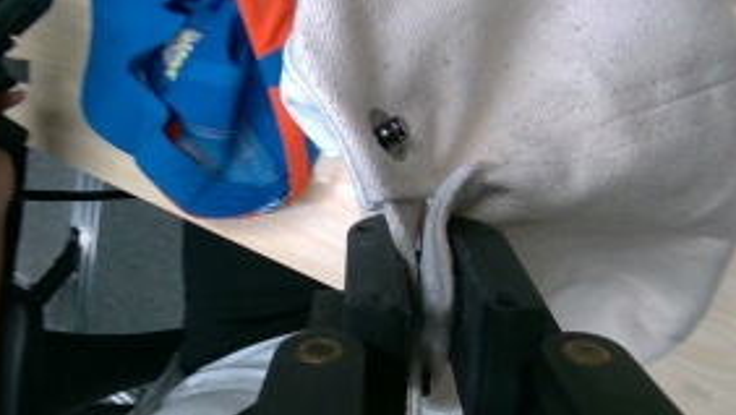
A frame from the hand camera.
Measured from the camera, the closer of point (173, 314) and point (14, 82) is point (14, 82).
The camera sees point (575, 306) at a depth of 157mm.
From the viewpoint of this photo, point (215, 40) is 356mm away.
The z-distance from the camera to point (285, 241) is 400mm.
